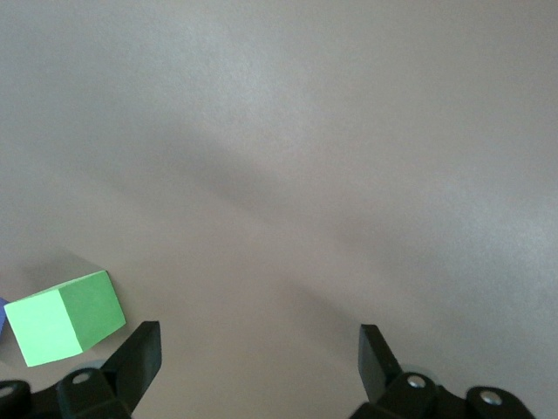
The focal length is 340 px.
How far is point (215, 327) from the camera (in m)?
0.330
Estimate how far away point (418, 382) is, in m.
0.103
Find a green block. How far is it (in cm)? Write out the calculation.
Pixel: (61, 320)
Opposite edges: (54, 286), (79, 352)
Apparent span = √((79 - 54)² + (352 - 286)²) = 71 px
True span ≈ 6.1 cm
Depth = focal length × true span / apparent span = 340 × 6.1 / 71 = 29.2 cm
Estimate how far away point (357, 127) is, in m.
0.280
